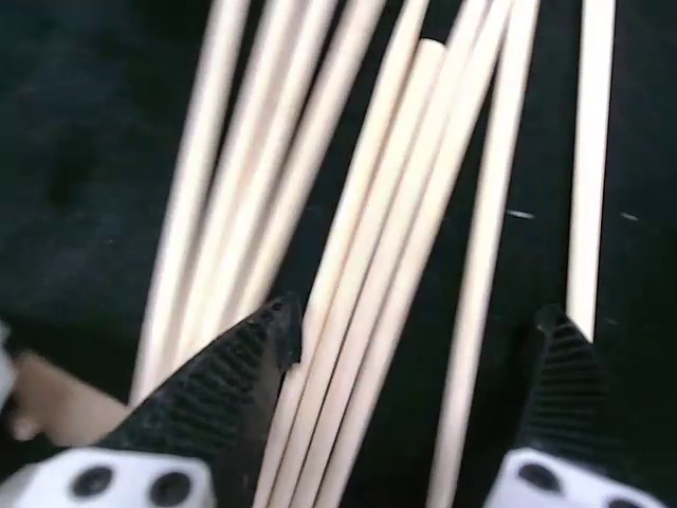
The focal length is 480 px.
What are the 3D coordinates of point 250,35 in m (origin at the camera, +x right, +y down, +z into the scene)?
(-0.020, -0.051, 0.116)

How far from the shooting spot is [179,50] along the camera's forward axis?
0.119m

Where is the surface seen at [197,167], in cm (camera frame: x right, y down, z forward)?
(-3.5, -2.0, 12.3)

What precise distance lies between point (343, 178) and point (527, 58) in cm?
5.0

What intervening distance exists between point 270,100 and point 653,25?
0.088m

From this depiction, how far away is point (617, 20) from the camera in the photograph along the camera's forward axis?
0.106 m

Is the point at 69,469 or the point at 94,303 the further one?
the point at 94,303

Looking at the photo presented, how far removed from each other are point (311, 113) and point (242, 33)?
0.025 metres

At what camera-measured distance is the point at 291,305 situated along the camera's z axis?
0.120 m

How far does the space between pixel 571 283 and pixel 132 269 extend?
0.113 metres

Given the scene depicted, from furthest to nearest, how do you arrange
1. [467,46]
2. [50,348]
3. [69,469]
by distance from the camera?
[50,348]
[467,46]
[69,469]

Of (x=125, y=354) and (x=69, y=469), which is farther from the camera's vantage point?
(x=125, y=354)

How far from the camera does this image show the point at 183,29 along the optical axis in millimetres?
118

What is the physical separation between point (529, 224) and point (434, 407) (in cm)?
5.3

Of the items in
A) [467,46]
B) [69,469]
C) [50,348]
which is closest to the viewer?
[69,469]

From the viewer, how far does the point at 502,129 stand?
0.113 metres

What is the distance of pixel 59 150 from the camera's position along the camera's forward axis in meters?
0.126

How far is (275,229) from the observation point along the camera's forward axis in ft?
0.408

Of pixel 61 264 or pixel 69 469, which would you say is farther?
pixel 61 264

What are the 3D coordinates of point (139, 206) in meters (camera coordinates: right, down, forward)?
(-0.051, -0.011, 0.127)

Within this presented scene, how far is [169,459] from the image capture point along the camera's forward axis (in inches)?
3.07

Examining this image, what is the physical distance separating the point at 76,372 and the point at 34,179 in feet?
0.178

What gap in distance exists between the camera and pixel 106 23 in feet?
0.392
